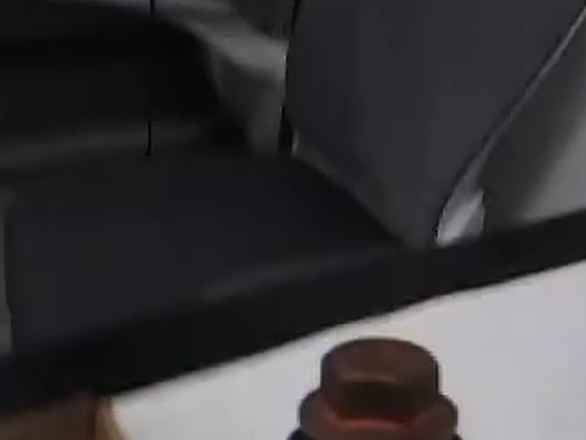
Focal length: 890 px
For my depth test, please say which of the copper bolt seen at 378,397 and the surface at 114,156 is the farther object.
Seen from the camera, of the copper bolt seen at 378,397 and the surface at 114,156 the further one is the surface at 114,156.
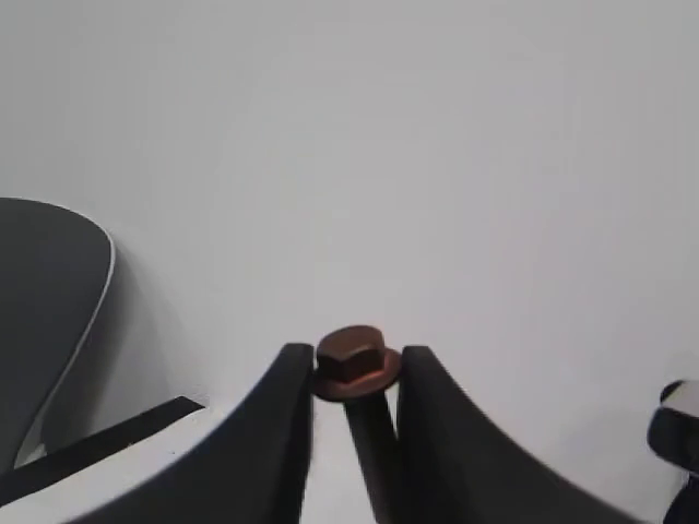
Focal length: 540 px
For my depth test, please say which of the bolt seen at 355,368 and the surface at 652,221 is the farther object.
Seen from the camera, of the bolt seen at 355,368 and the surface at 652,221 the further one is the surface at 652,221.
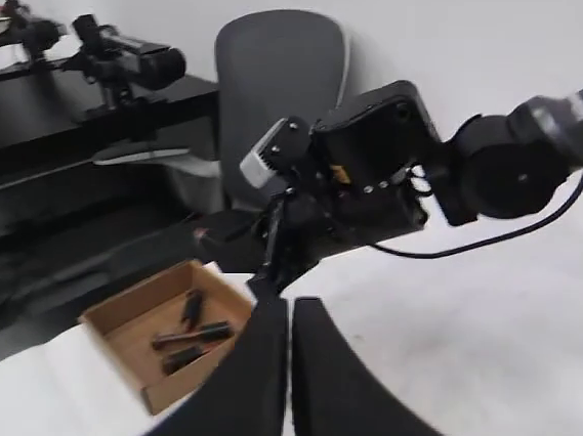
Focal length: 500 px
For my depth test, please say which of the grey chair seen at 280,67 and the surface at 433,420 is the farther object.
Seen from the camera, of the grey chair seen at 280,67 and the surface at 433,420 the further one is the grey chair seen at 280,67.
